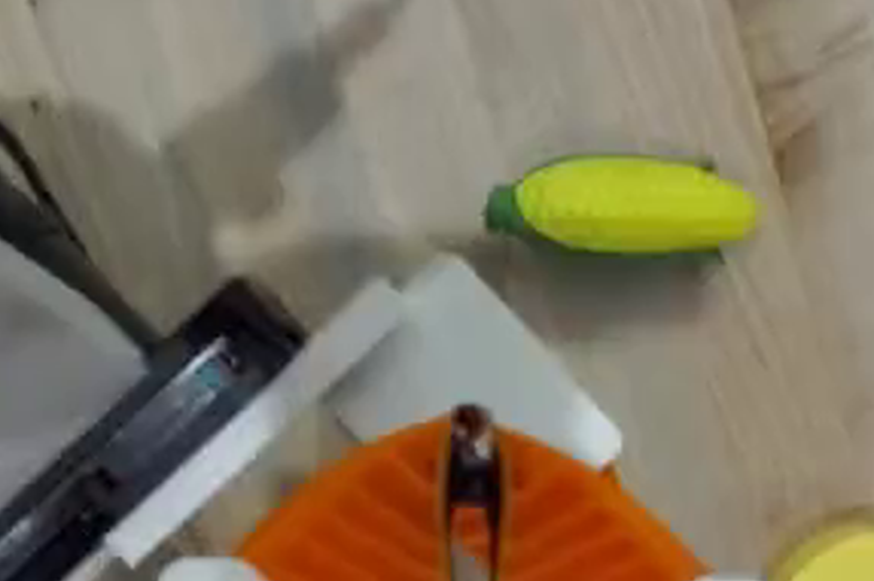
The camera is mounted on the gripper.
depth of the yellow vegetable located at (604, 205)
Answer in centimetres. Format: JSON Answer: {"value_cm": 36.1}
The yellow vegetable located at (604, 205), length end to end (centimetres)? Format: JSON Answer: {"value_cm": 8.9}
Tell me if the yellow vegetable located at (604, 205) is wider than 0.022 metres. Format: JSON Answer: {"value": true}
